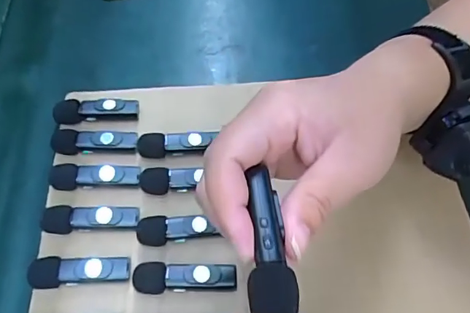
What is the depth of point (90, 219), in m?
0.309
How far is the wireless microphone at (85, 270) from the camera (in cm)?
29.6
